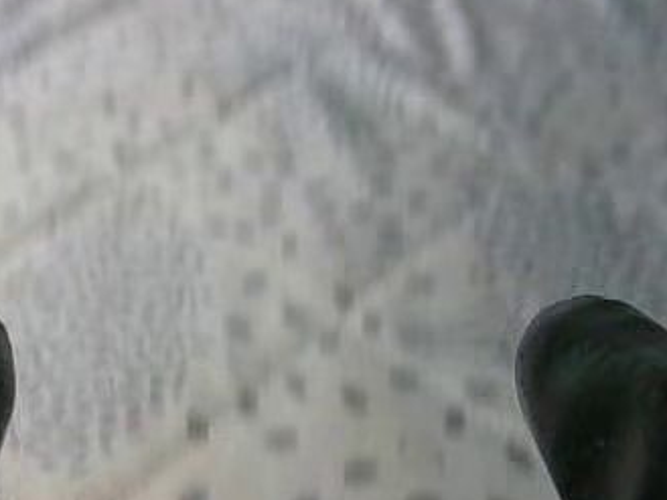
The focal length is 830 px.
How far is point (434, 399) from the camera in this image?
0.218m

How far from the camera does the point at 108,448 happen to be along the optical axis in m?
0.206

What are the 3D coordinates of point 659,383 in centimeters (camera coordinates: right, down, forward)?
(3.0, 1.2, 7.9)

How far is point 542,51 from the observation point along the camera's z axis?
340 mm

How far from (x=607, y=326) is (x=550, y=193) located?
0.613 ft

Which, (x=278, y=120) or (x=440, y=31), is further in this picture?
(x=440, y=31)

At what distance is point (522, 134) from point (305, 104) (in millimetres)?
78

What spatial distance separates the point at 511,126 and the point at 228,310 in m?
0.127

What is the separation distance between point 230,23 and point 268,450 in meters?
0.217

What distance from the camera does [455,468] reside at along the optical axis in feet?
0.668

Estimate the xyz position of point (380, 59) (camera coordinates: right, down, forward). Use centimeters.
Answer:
(1.7, -7.5, 33.7)

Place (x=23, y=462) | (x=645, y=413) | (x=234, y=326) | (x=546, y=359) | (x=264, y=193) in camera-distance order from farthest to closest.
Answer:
(x=264, y=193) → (x=234, y=326) → (x=23, y=462) → (x=546, y=359) → (x=645, y=413)

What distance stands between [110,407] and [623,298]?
0.146m

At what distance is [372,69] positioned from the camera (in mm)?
331

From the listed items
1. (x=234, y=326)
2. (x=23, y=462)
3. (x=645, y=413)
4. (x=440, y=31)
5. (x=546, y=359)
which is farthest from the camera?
(x=440, y=31)

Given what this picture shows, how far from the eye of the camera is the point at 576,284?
0.248 meters

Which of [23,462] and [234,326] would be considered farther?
[234,326]

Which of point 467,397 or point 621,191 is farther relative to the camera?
point 621,191

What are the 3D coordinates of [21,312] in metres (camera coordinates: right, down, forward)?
(-0.094, 0.019, 0.240)

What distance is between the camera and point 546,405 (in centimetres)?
9.8

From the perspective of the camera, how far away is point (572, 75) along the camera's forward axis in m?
0.327

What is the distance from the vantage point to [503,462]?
0.673ft

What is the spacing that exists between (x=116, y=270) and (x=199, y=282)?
2.7 cm
